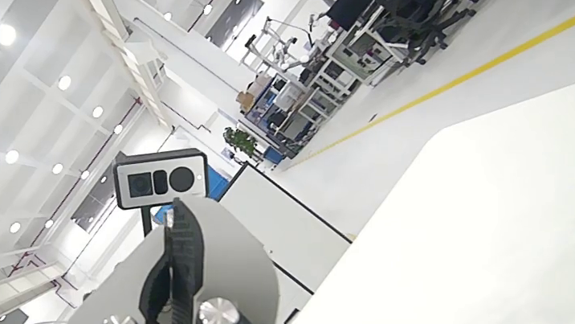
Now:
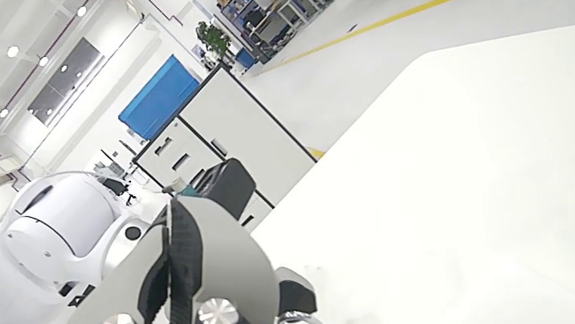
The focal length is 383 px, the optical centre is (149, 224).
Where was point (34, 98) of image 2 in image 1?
[77, 208]
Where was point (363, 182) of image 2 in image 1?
[401, 260]
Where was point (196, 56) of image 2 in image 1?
[225, 158]
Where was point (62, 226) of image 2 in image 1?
out of view
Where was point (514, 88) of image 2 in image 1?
[539, 146]
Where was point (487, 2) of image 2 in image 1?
[505, 77]
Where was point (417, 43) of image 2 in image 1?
[443, 123]
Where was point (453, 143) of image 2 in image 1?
[487, 210]
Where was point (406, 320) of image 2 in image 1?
out of view
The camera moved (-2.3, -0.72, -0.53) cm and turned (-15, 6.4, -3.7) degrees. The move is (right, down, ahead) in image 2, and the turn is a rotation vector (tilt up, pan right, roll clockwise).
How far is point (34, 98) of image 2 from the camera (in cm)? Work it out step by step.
Same point in image 1: (77, 208)
Lens distortion: small
Corrected for the turn = (77, 208) rotated by (15, -6.4, 3.7) degrees = (31, 95)
Shift in x = 31 - 34 = -3 px, too small to triangulate
Depth by eye ~ 621.0 cm
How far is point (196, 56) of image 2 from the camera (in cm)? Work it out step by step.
Same point in image 1: (225, 158)
Lens distortion: small
Corrected for the turn = (225, 158) rotated by (15, -6.4, 3.7) degrees = (193, 54)
Shift in x = 193 - 196 = -3 px, too small to triangulate
Depth by eye ~ 612.9 cm
